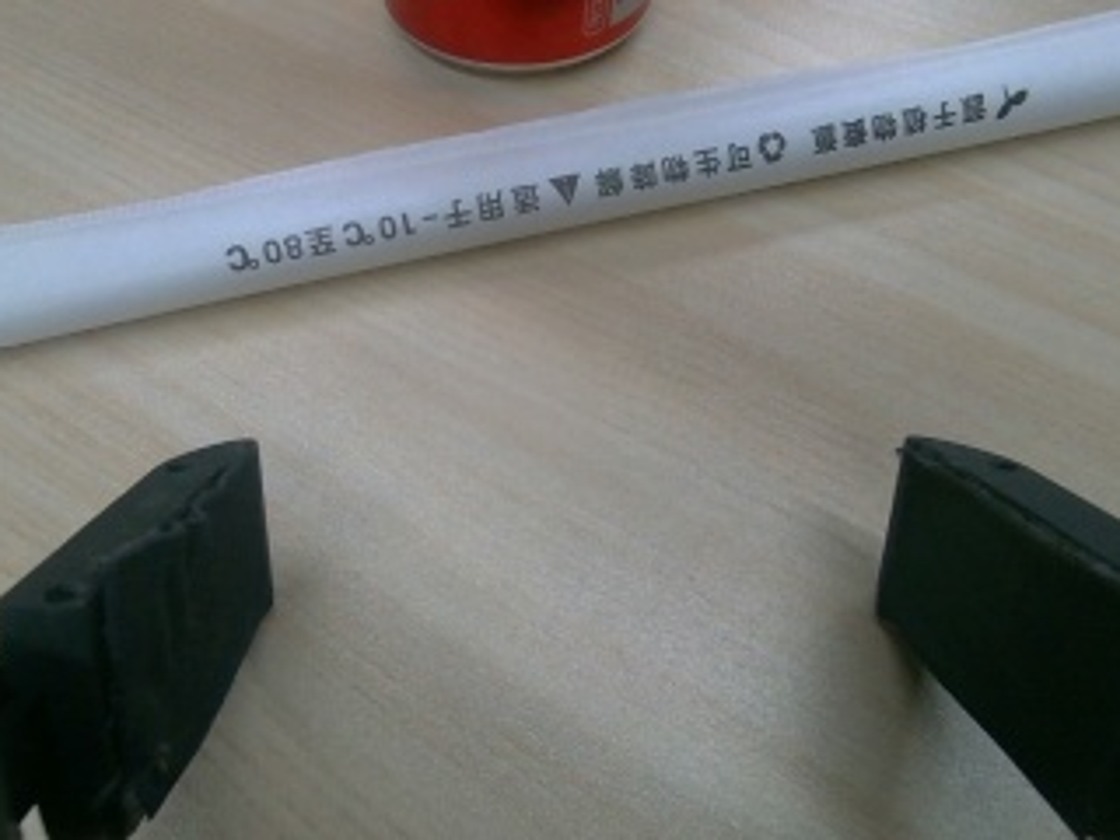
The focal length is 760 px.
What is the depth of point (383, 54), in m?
0.157
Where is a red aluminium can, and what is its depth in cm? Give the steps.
Location: (547, 40)
Edges: (411, 35), (624, 35)
Apparent span = 624 - 411 = 213 px
Physical span ~ 4.2 cm
Distance from the camera = focal length * physical span / apparent span = 760 * 4.2 / 213 = 15.0 cm
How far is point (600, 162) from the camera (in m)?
0.125
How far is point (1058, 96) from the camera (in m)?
0.137
